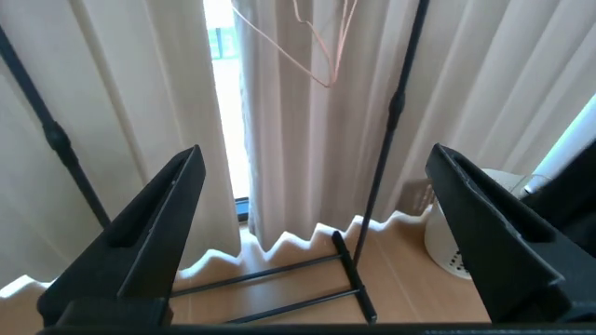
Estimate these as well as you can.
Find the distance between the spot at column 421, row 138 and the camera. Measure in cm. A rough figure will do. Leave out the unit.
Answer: 116
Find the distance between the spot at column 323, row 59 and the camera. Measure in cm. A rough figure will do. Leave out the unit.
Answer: 86
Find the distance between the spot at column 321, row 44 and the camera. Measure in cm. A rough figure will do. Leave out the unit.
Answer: 80
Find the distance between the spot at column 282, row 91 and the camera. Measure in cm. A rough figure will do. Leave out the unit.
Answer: 91
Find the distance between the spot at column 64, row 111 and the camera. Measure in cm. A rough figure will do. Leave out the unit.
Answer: 79
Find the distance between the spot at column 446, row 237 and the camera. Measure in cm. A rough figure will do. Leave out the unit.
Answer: 120
